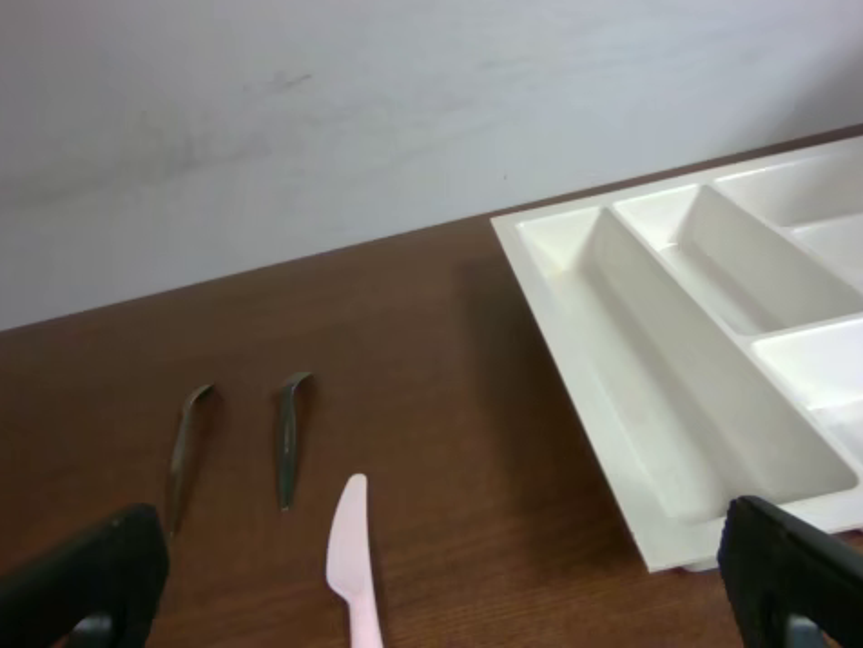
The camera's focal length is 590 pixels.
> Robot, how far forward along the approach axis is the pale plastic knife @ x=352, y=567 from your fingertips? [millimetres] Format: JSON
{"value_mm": 134}
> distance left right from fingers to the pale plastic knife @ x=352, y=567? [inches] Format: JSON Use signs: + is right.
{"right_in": -2}
